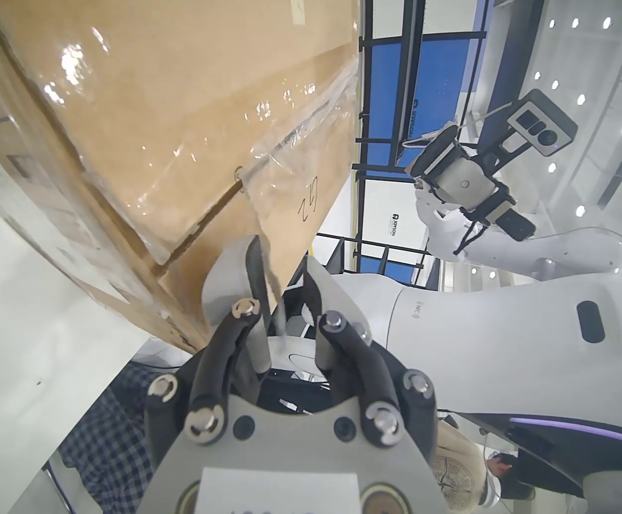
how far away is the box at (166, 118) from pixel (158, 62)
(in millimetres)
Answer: Estimated: 16 mm.
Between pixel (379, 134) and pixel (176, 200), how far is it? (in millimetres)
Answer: Around 3273 mm.
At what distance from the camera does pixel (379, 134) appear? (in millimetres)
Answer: 2887 mm from the camera.
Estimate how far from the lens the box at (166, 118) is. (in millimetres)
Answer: 75 mm.
